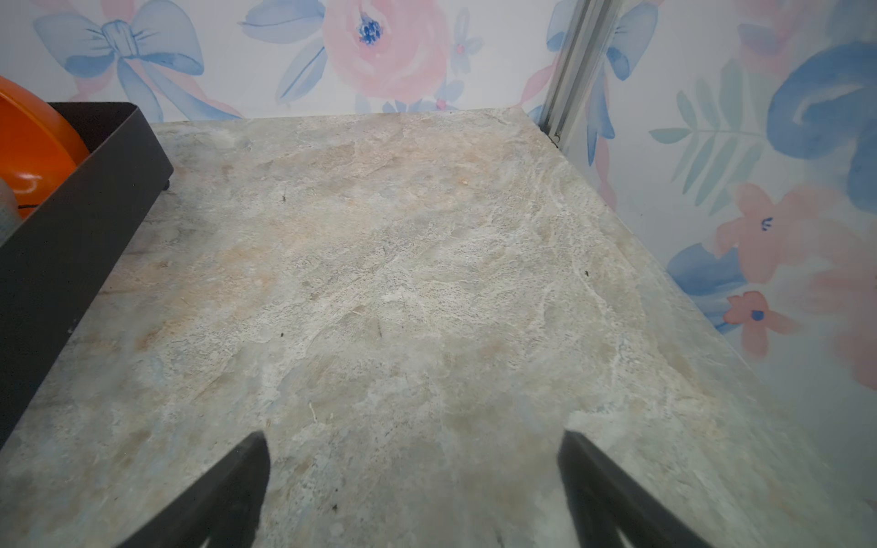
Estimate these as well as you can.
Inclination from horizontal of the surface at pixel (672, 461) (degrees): 0
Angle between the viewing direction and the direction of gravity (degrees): 41
